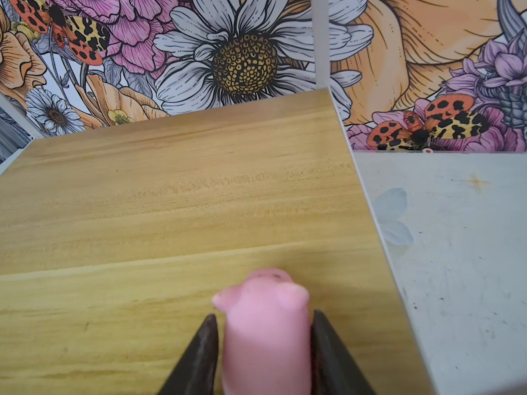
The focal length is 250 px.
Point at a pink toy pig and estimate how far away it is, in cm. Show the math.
Location: (267, 349)
Edges: (224, 333), (309, 331)
Size in the image = √((309 - 224)² + (333 - 331)²) = 85 px
Actual size ≈ 2.8 cm
Distance = focal length · actual size / size in the image = 250 · 2.8 / 85 = 8.2 cm
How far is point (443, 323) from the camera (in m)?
0.232
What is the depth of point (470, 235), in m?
0.279
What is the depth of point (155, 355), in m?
0.105
